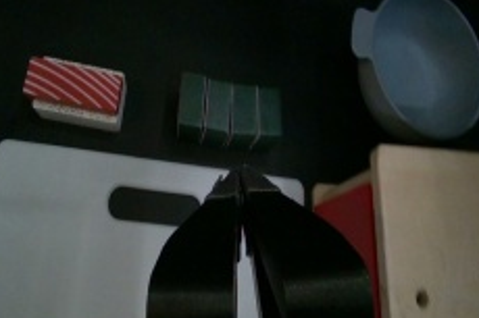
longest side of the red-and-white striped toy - 8.0 cm
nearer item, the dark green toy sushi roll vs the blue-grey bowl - The dark green toy sushi roll
